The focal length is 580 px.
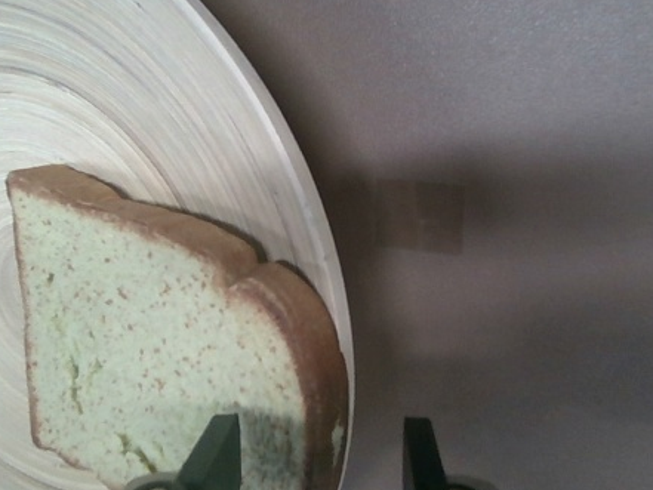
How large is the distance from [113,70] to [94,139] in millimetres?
32

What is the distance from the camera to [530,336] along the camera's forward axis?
0.18m

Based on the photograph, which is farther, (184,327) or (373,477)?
(373,477)

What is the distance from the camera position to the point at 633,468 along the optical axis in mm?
178

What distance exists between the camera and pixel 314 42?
18.5 cm

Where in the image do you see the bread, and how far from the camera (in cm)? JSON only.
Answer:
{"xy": [138, 329], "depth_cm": 18.5}

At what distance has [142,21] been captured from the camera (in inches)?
6.63

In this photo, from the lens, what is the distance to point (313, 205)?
157 millimetres

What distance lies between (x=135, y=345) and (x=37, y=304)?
5.5cm

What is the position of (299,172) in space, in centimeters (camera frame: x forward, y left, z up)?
(15.5, 0.7, 2.0)

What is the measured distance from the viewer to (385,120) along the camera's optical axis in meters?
0.18

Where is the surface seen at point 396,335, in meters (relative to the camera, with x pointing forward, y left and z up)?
(0.200, -0.025, -0.032)

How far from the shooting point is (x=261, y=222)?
6.76 inches

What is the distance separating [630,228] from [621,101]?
0.04 meters

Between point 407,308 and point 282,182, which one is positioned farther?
point 407,308

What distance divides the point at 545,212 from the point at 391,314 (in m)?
0.06

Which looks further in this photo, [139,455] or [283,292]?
[139,455]

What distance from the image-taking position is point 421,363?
7.81 inches
